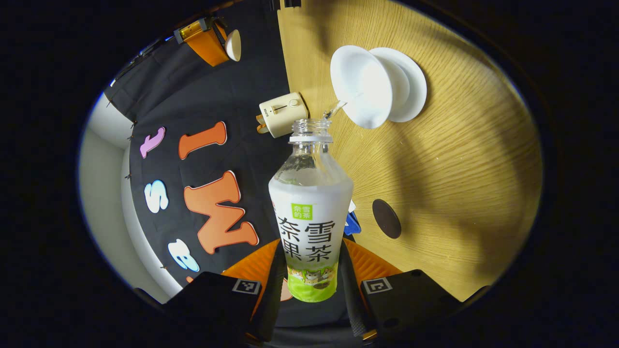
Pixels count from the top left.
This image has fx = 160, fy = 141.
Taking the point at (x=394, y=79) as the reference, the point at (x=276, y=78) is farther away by 49.6 cm.
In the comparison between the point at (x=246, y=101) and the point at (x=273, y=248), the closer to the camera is the point at (x=273, y=248).
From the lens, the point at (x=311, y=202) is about 8.2 cm away.
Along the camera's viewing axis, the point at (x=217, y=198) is 59.1 cm out.
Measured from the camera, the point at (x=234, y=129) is 60.9 cm away.
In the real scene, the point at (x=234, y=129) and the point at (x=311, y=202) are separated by 67.6 cm, point to point.
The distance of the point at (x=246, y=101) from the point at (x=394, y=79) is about 69.0 cm.
